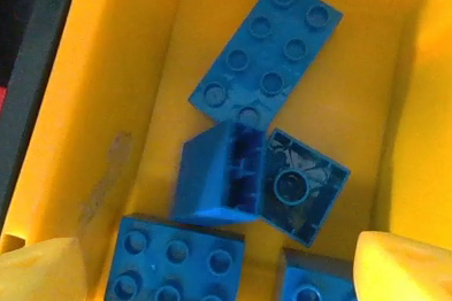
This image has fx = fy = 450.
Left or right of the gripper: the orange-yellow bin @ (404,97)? right
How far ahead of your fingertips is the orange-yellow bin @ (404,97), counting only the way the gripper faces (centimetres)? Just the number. 8.1
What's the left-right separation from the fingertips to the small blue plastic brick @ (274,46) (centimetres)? right 2.2
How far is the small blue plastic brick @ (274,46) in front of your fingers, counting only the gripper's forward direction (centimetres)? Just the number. 9.7
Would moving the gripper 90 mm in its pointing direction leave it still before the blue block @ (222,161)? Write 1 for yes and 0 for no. 0
